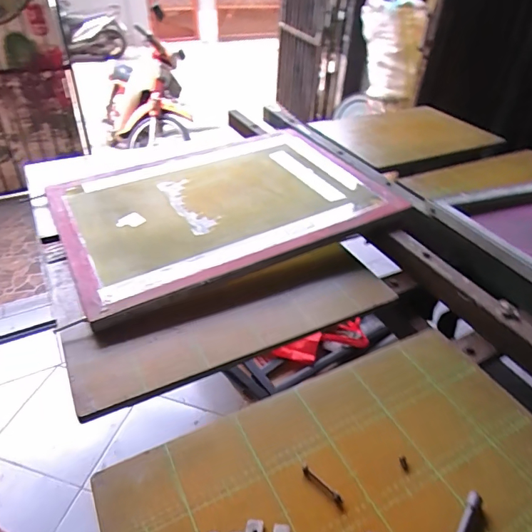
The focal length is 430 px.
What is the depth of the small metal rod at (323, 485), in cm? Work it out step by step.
Edges: (302, 467), (342, 504)
Physical size ~ 6.9 cm
Size in pixels = sqrt((342 - 302)**2 + (504 - 467)**2) = 54 px
Distance from the camera = focal length * physical size / size in pixels = 430 * 6.9 / 54 = 54.9 cm
